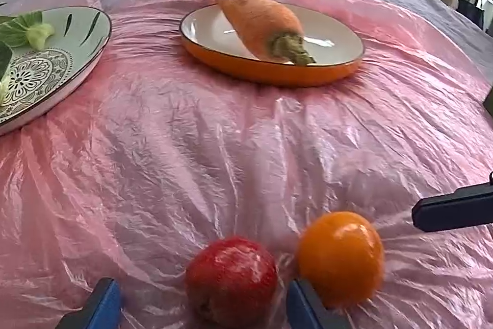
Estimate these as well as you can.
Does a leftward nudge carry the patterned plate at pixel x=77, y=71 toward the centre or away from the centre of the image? away from the centre
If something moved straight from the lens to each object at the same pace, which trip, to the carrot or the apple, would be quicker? the apple
